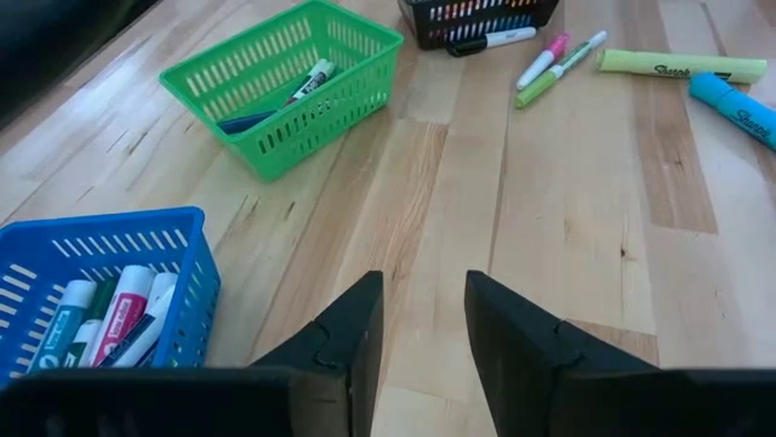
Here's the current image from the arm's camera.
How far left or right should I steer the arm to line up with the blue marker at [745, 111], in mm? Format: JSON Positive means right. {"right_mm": 241}
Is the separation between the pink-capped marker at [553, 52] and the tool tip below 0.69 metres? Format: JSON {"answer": true}
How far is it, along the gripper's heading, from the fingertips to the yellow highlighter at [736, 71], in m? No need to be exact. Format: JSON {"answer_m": 0.23}
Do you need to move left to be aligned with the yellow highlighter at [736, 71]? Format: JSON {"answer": false}
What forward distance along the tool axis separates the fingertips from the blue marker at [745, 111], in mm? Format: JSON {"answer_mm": 191}
